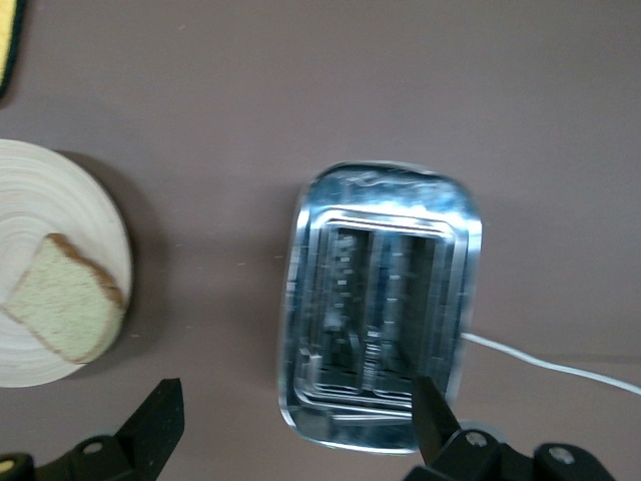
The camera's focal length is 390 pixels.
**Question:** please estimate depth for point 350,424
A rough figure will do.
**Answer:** The camera is 33 cm from point 350,424.

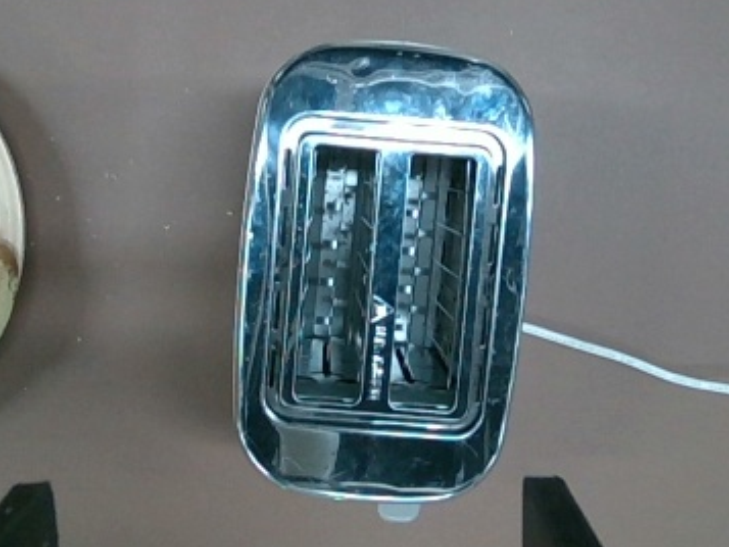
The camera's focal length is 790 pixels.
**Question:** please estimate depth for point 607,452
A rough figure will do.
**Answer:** The camera is 63 cm from point 607,452.

